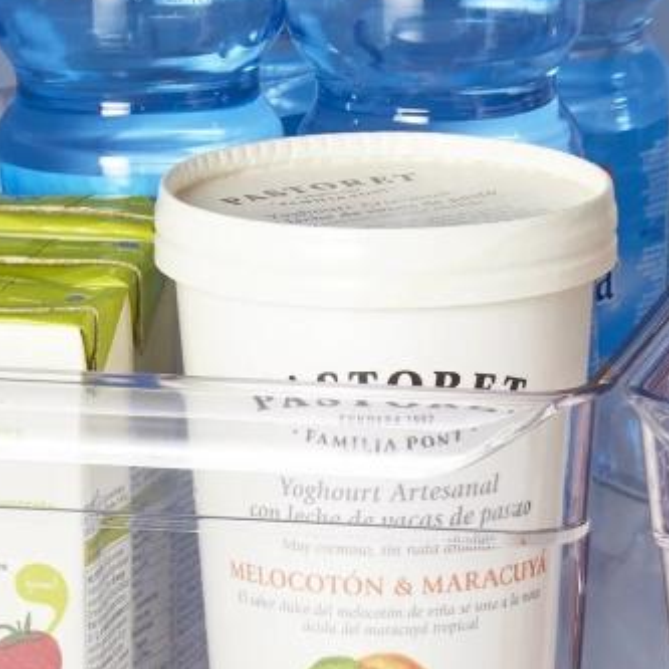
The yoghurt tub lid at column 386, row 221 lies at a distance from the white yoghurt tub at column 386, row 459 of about 5.6 centimeters.
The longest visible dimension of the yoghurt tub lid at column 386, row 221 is 9.9 centimeters.
